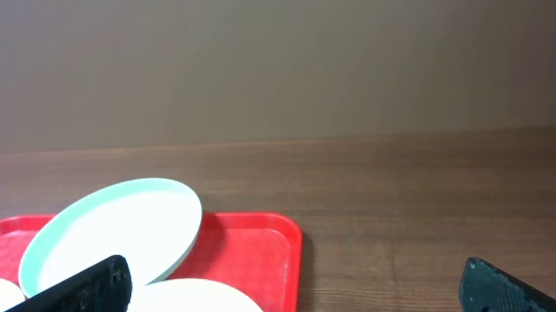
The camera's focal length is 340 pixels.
Could you say whether the plate at pixel (135, 221) or the tray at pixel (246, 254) is closer to the end effector tips? Format: JSON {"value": "tray"}
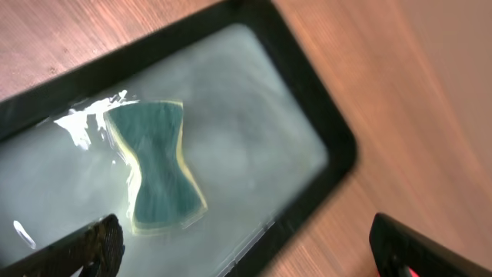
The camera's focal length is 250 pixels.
Could you say whether the sponge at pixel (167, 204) or the dark tray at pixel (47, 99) is closer to the end effector tips? Format: JSON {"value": "sponge"}
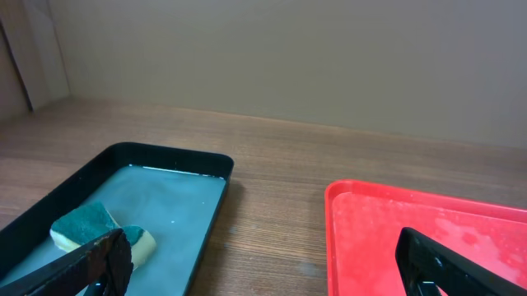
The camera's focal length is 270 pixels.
Could you say whether the tray at pixel (480, 228) or the sponge is closer to the end effector tips? Format: JSON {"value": "sponge"}
